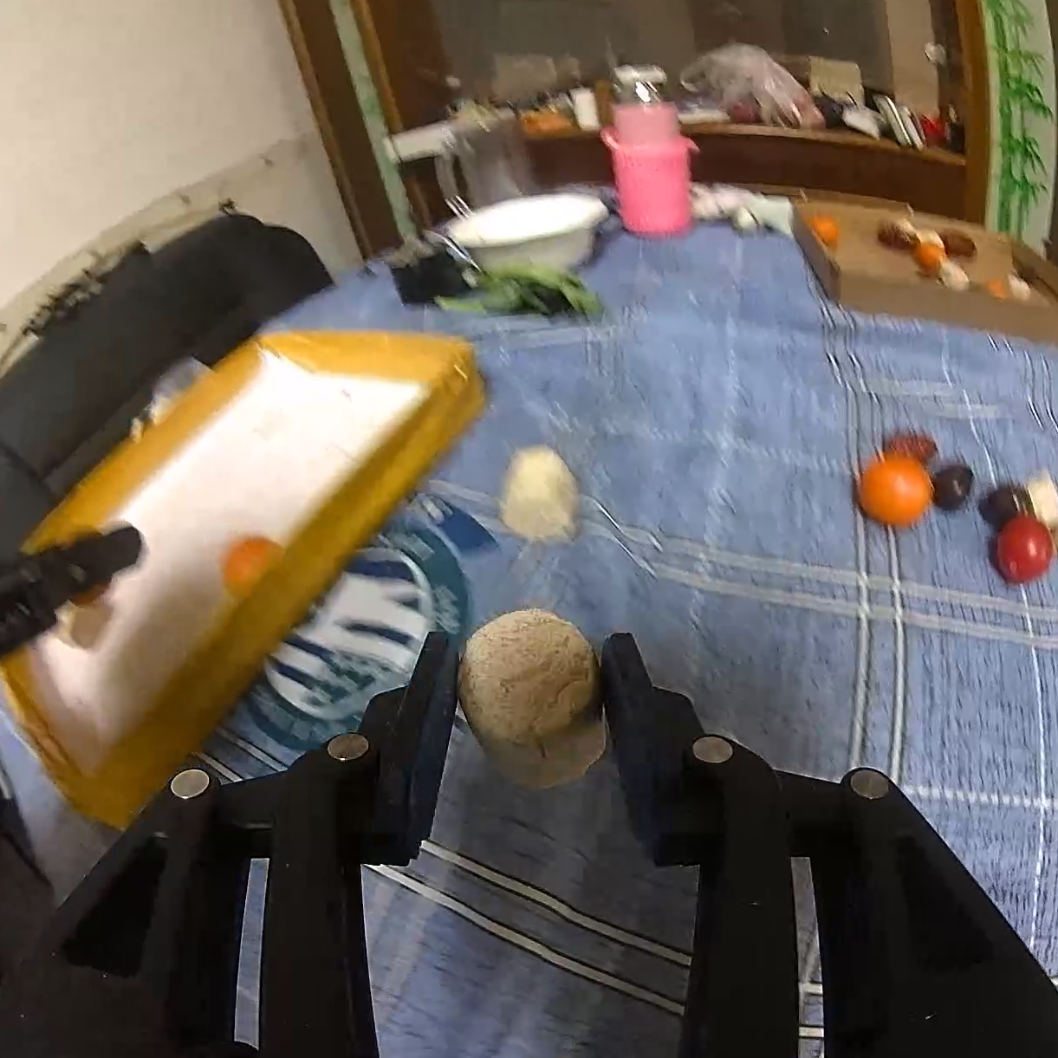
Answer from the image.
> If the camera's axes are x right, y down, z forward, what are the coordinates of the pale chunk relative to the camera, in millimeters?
[7, -6, 217]
